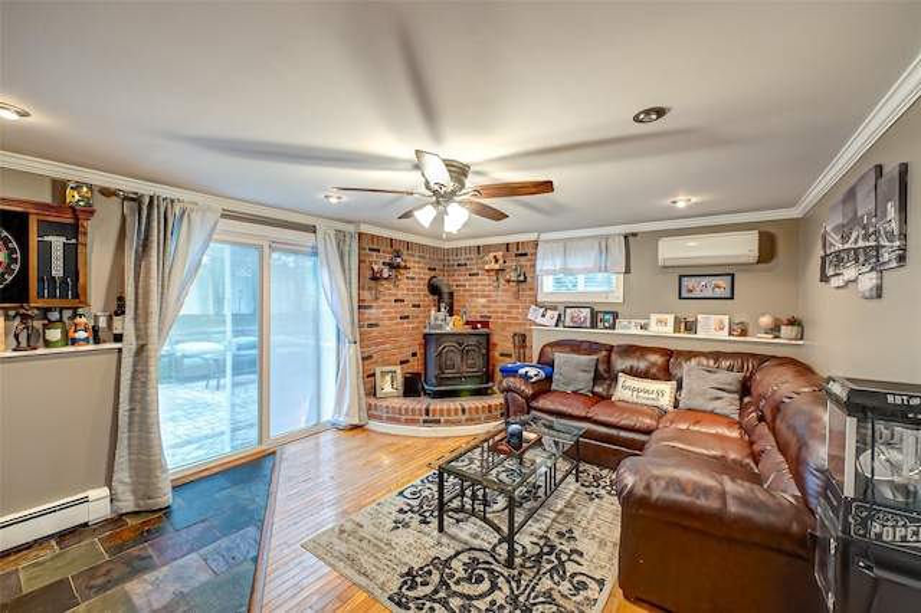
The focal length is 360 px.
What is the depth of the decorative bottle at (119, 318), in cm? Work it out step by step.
Edge pixels: (120, 294), (116, 342)
Physical span: about 34.0 cm
Apparent span = sqrt((120 - 116)^2 + (342 - 294)^2) = 48 px
Depth = focal length * physical span / apparent span = 360 * 34.0 / 48 = 255.0 cm
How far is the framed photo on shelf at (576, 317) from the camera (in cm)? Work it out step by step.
Edge pixels: (562, 317), (594, 317)
Physical span: about 37.7 cm
Apparent span = 594 - 562 = 32 px
Depth = focal length * physical span / apparent span = 360 * 37.7 / 32 = 424.1 cm
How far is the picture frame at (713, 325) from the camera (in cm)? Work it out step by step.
Edge pixels: (696, 325), (730, 325)
Physical span: about 33.6 cm
Apparent span = 730 - 696 = 34 px
Depth = focal length * physical span / apparent span = 360 * 33.6 / 34 = 355.8 cm
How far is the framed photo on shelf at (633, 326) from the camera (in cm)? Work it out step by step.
Edge pixels: (615, 325), (648, 325)
Physical span: about 36.3 cm
Apparent span = 648 - 615 = 33 px
Depth = focal length * physical span / apparent span = 360 * 36.3 / 33 = 396.0 cm
